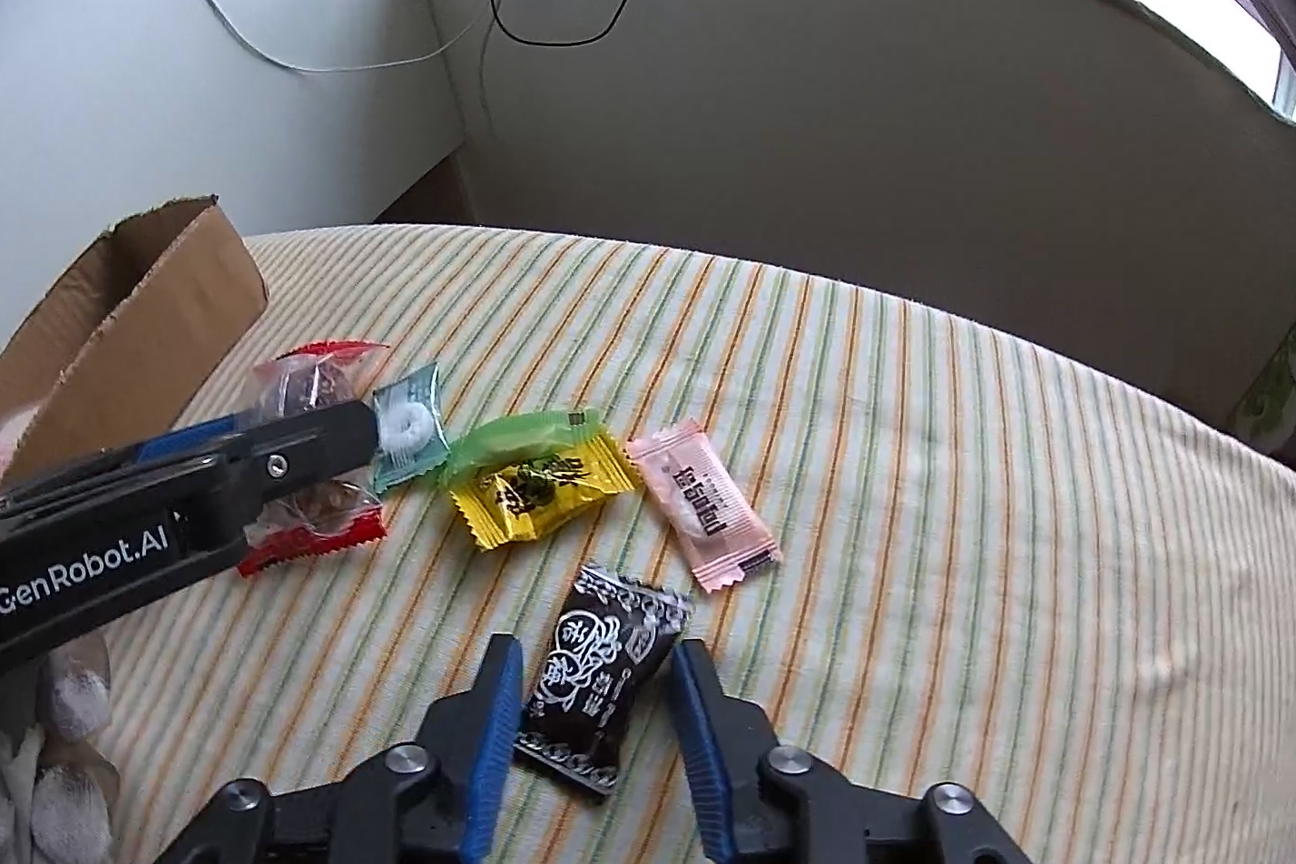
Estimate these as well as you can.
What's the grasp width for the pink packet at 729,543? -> About 0.8 in
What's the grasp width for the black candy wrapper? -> About 0.9 in
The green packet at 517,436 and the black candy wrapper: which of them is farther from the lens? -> The green packet
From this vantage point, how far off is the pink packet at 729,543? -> About 5.4 in
